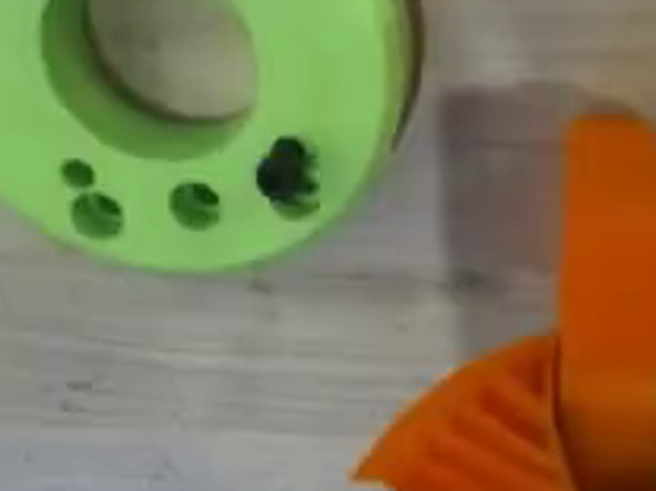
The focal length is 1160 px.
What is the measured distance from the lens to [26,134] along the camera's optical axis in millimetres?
233

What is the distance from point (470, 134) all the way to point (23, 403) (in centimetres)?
12.3

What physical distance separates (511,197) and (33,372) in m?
0.116

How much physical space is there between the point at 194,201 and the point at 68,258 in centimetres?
4.2

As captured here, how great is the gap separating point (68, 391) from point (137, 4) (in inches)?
3.70

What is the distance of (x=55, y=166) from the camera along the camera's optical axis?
235mm

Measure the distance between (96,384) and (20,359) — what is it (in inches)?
0.66

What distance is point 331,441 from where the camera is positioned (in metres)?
0.279

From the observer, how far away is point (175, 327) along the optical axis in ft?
0.891

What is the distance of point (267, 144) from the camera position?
22.6cm

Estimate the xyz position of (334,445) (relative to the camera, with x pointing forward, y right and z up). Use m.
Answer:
(0.280, 0.002, -0.047)

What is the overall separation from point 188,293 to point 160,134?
0.041 m

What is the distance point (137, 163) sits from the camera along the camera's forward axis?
23.2cm

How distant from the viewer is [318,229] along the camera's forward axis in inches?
9.18

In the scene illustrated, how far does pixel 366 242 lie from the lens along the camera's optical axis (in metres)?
0.254

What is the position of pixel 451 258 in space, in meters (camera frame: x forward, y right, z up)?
(0.253, 0.027, -0.003)

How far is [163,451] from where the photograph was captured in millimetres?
287

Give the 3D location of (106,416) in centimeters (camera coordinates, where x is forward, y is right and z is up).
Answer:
(28.5, -4.9, -4.0)
